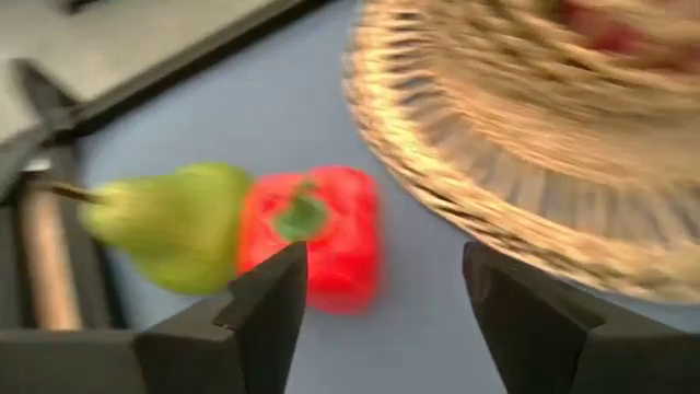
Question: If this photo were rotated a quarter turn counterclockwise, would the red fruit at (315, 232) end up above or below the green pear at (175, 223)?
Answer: above

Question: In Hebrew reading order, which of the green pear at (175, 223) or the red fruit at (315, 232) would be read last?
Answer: the green pear

